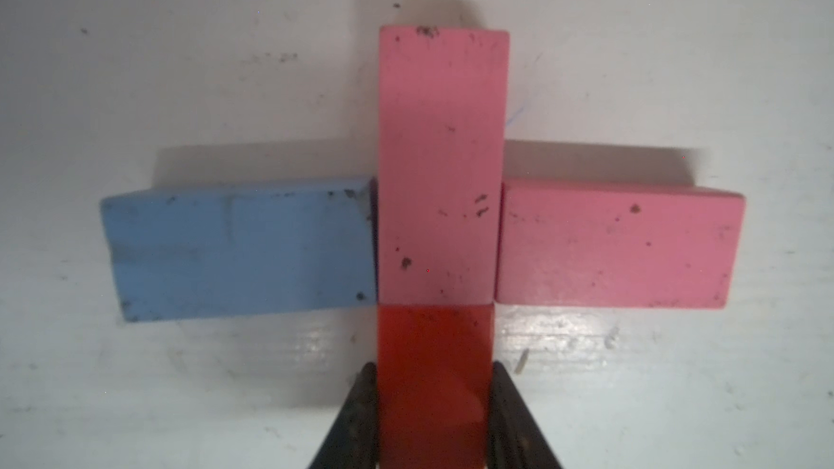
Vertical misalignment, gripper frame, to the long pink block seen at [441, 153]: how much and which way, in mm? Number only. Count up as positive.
+64

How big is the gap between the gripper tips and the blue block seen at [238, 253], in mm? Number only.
62

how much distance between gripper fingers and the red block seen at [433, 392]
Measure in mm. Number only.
19

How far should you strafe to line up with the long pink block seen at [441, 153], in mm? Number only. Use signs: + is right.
+2

